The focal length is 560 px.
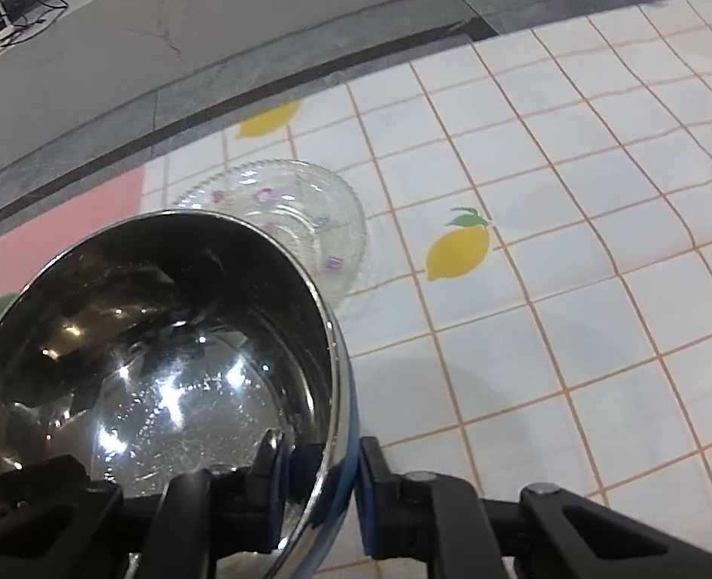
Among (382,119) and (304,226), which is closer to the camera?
(304,226)

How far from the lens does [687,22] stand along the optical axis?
0.354 meters

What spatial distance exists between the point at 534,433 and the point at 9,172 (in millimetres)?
1544

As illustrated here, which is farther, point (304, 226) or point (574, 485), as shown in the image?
point (304, 226)

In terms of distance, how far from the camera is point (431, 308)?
0.279 m

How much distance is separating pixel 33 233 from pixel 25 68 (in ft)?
3.425

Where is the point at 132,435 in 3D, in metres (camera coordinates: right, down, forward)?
(-0.067, 0.044, 0.157)

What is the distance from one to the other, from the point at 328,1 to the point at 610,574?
4.579 feet

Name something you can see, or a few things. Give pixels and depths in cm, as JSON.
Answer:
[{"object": "checked lemon-print tablecloth", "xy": [594, 290], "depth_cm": 26.2}]

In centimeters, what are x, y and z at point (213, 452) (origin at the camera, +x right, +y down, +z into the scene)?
(-4.1, 4.6, 15.3)

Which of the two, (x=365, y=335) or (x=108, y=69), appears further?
(x=108, y=69)

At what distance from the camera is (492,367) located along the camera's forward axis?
25.3cm

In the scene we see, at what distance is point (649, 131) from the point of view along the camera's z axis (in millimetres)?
310

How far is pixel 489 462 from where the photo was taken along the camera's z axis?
0.229m

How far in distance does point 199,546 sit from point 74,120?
1.497 meters

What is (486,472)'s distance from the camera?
0.226m

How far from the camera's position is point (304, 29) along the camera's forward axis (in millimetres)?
1290

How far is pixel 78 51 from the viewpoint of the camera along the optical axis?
116.4 centimetres
